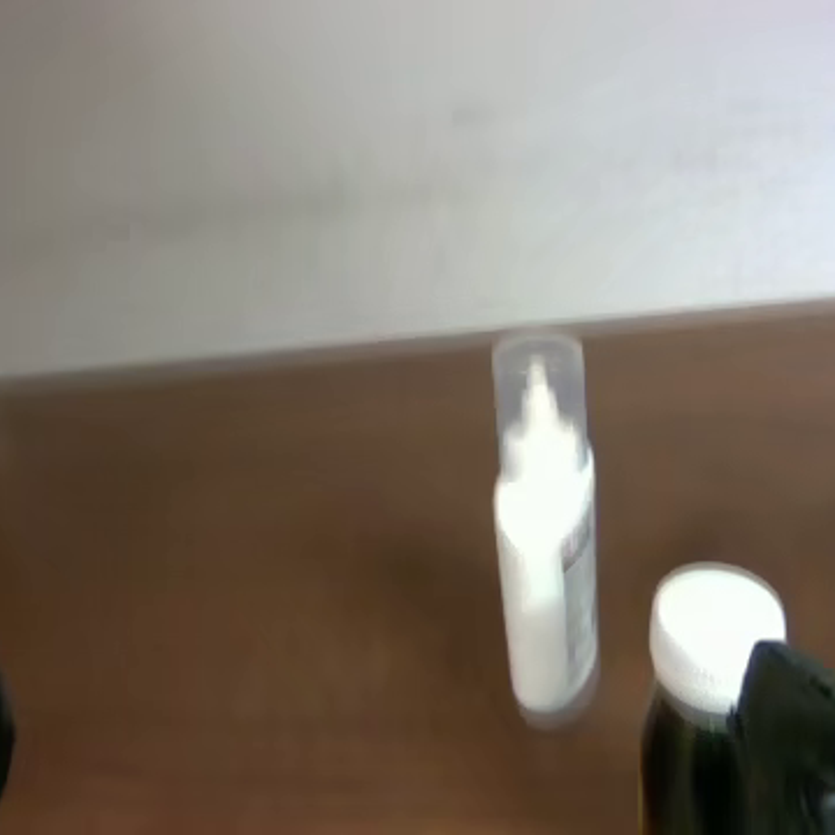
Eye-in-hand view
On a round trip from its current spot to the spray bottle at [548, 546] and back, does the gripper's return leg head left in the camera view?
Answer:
yes
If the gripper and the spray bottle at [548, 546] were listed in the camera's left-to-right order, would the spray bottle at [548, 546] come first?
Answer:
no
